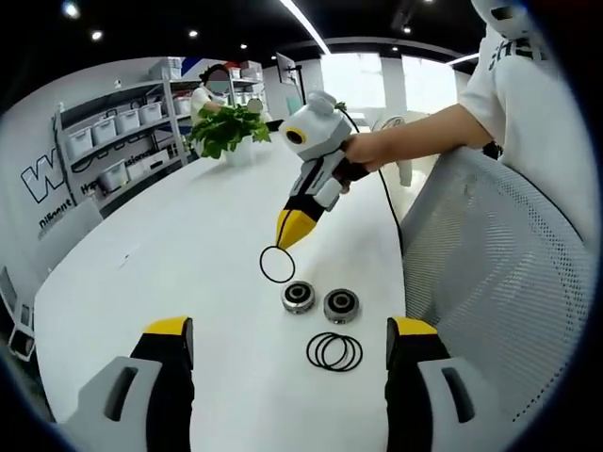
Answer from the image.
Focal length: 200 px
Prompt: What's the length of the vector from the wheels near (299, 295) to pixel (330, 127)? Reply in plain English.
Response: Going straight from the wheels near (299, 295) to pixel (330, 127) covers 20.3 centimetres.

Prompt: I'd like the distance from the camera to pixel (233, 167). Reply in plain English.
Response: The range from the camera to pixel (233, 167) is 85.2 centimetres.

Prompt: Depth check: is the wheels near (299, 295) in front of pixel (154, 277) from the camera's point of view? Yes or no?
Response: Yes.

